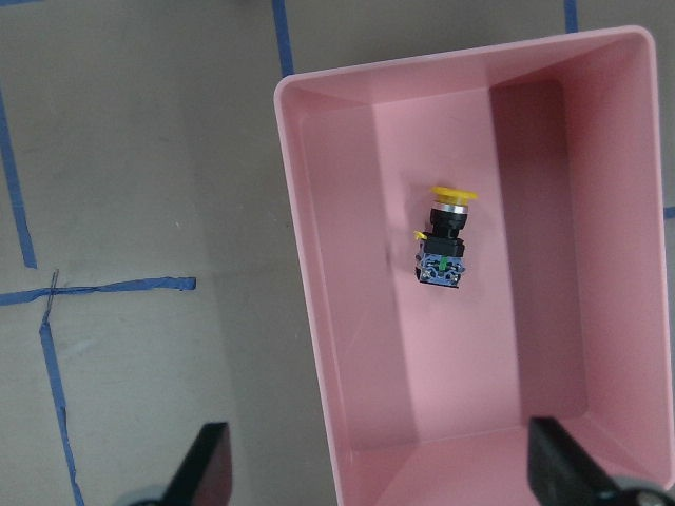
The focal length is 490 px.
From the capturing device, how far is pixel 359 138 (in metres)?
0.403

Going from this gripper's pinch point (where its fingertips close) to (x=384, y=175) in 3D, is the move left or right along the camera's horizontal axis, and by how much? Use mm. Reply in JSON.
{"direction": "right", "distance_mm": 26}

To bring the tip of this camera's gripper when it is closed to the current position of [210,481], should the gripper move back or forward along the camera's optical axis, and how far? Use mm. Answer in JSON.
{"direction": "back", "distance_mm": 36}

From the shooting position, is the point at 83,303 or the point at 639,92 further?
the point at 83,303

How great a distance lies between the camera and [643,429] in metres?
0.368

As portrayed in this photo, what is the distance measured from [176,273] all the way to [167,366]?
0.083 m

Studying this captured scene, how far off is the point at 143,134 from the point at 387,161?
201 millimetres

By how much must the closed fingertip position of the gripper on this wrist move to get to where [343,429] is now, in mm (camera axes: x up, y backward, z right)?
(-95, -267, -8)

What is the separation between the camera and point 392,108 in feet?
1.316

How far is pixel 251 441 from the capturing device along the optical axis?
0.438 metres

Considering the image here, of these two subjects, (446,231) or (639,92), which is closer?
(639,92)

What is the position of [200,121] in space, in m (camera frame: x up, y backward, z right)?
(0.109, -0.400, -0.113)

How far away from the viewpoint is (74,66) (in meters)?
0.392

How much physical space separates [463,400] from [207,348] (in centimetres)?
23.0

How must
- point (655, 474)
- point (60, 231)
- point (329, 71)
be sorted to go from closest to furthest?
1. point (329, 71)
2. point (655, 474)
3. point (60, 231)

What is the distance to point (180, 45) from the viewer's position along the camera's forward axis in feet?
1.284

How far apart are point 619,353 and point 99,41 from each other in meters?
0.481

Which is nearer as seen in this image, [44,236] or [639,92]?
[639,92]

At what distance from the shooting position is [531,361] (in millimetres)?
431

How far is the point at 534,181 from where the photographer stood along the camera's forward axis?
411mm

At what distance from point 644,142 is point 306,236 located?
0.770 feet

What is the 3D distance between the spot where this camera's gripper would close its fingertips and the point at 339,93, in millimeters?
254

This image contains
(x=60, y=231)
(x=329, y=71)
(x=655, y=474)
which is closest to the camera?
(x=329, y=71)

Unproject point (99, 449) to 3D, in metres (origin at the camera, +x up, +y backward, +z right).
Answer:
(-0.175, -0.438, -0.215)

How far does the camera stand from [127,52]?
0.391 m

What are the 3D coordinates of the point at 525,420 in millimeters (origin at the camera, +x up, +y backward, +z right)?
(-148, -438, 167)

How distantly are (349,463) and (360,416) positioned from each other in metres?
0.040
